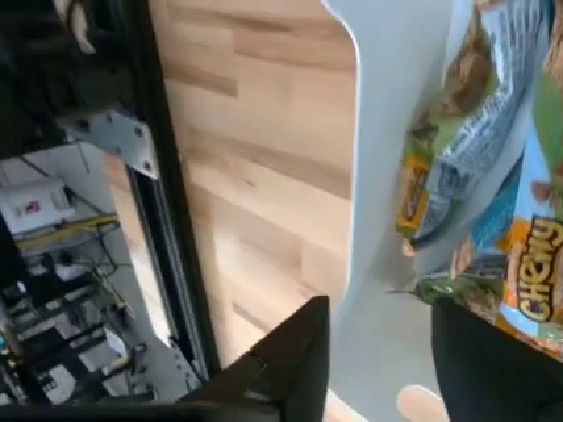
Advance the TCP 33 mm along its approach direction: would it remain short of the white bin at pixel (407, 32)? yes
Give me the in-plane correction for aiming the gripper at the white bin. Roughly 13 mm to the right and 74 mm up.
